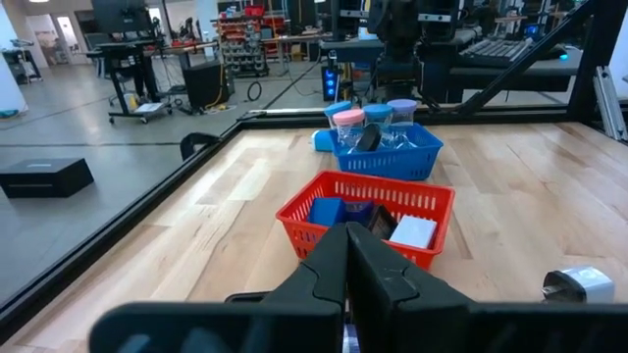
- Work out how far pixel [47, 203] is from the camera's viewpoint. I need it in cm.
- The depth of pixel [47, 203] is 223.9 centimetres.
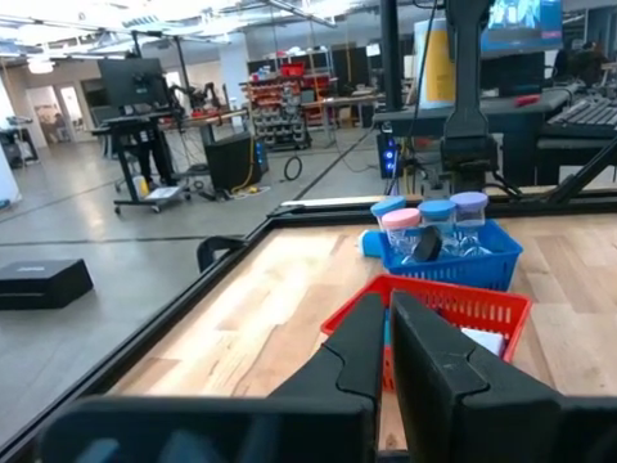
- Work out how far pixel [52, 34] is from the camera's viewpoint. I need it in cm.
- The depth of pixel [52, 34] is 523.4 centimetres.
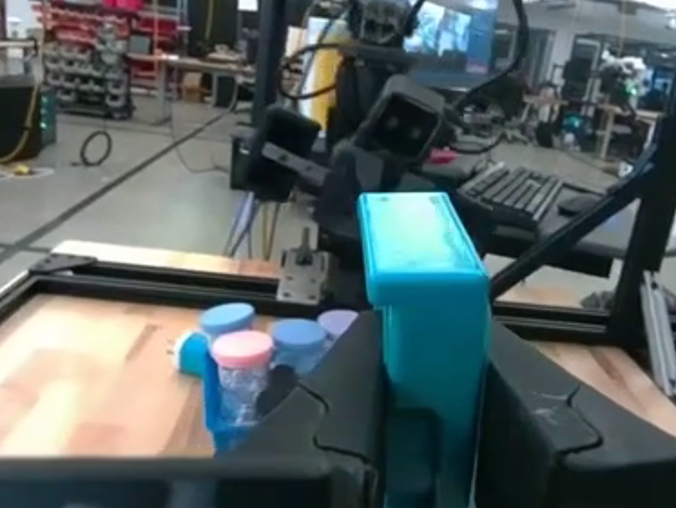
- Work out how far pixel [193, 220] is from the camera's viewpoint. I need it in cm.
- The depth of pixel [193, 220] is 354.4 centimetres.
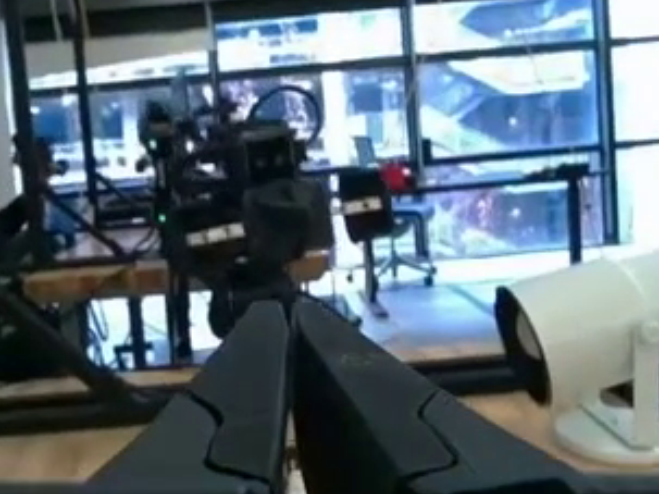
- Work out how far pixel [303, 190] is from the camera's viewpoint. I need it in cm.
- The depth of pixel [303, 190] is 57.9 centimetres.
